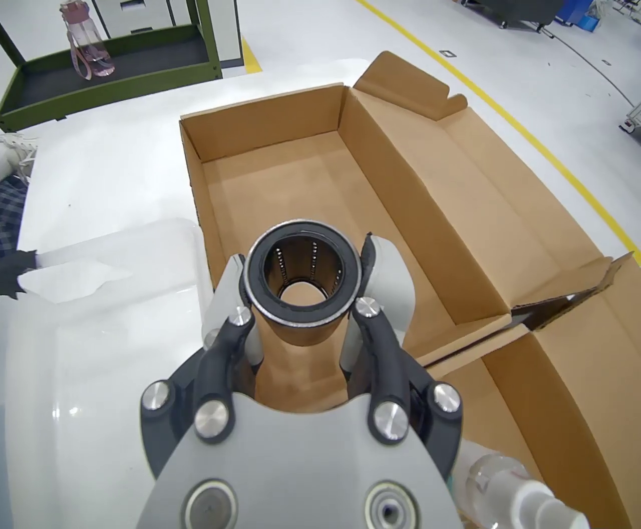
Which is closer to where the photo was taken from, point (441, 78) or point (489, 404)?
The closer one is point (489, 404).
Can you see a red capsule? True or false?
False
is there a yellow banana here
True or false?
False
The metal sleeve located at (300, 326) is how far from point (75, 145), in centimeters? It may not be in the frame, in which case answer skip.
Looks like 47.9 cm.
